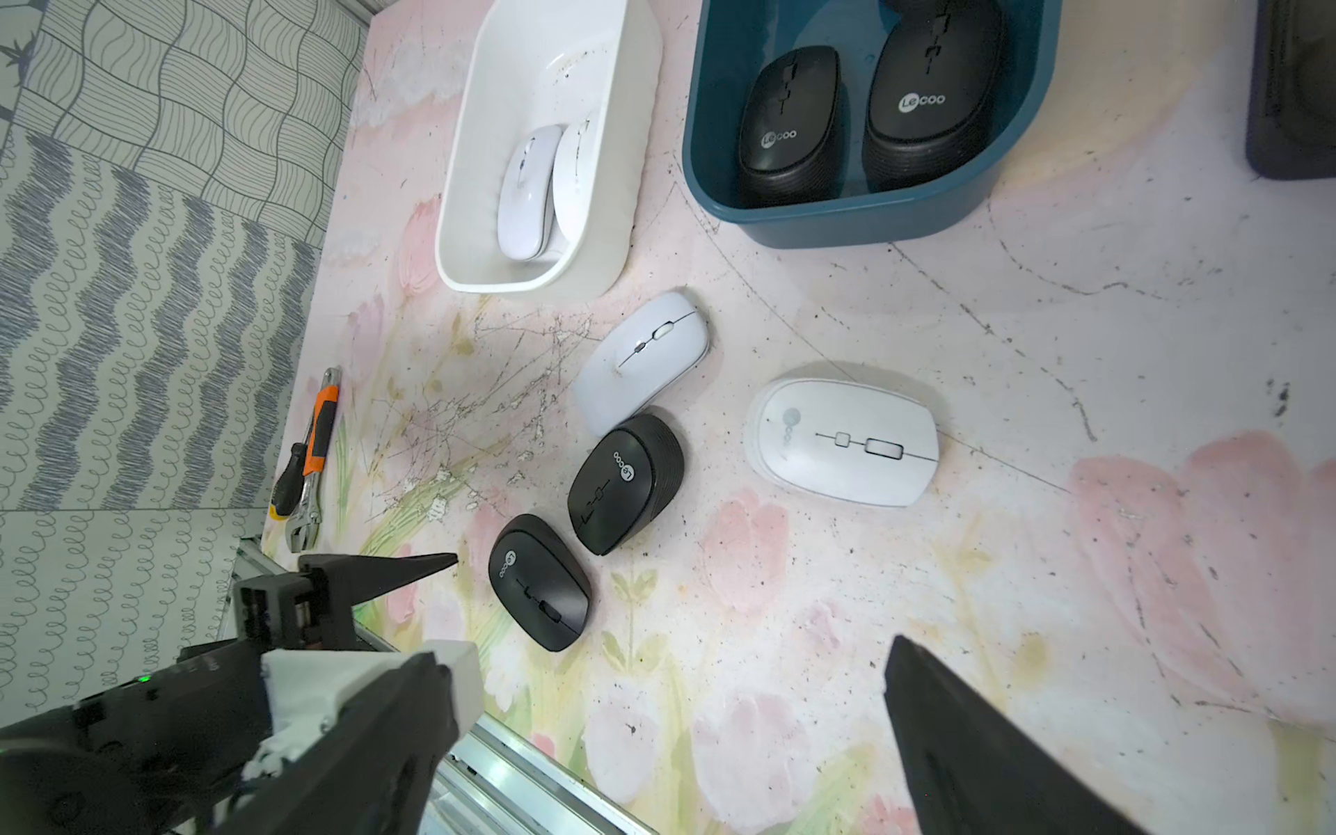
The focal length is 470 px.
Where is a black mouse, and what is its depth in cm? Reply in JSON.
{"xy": [540, 584], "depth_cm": 32.6}
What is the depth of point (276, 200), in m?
0.631
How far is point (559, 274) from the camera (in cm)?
30.7
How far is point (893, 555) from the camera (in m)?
0.241
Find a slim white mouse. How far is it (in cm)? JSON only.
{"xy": [837, 439], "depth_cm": 23.5}
